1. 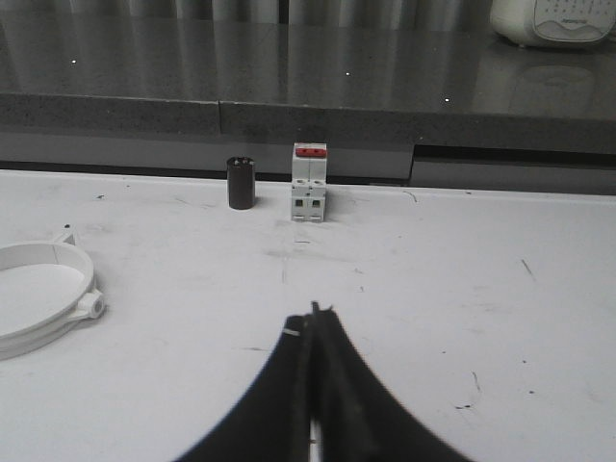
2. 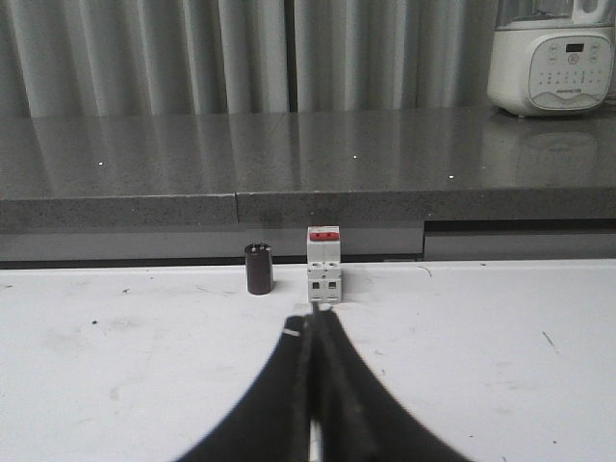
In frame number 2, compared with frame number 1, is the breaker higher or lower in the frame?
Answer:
lower
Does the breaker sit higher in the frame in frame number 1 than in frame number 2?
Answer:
yes
